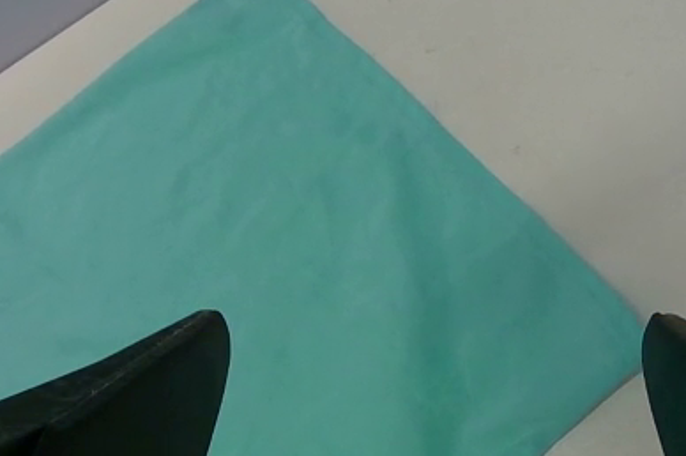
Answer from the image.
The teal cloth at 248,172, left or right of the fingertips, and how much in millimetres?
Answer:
Left 128 mm
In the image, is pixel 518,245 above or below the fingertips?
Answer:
Above
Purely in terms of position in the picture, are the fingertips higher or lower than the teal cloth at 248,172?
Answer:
Lower
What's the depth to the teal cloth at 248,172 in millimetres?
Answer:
About 487 mm
